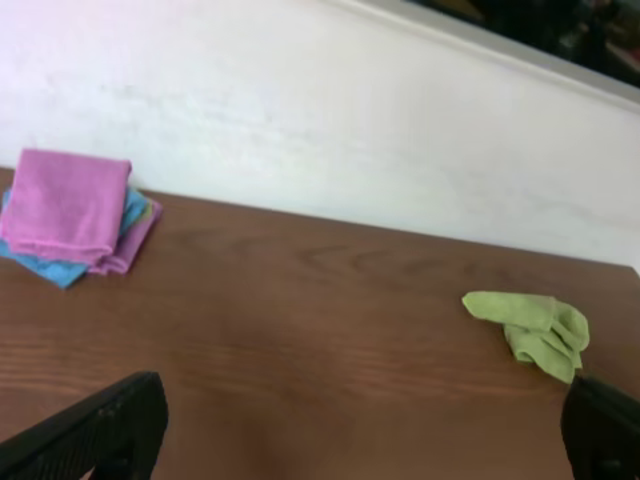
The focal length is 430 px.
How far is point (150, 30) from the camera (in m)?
0.574
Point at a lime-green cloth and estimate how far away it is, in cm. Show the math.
Position in the image: (546, 326)
Endpoints: (464, 296), (581, 350)
Span in pixels = √((581 - 464)² + (350 - 296)²) = 129 px
True span ≈ 23.6 cm
Distance = focal length × true span / span in pixels = 430 × 23.6 / 129 = 78.7 cm
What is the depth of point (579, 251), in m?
1.038
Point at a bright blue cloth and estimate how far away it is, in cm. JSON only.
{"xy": [62, 272], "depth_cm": 52.8}
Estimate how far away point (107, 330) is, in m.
0.535
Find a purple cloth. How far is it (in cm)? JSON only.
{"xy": [59, 220], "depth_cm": 50.3}
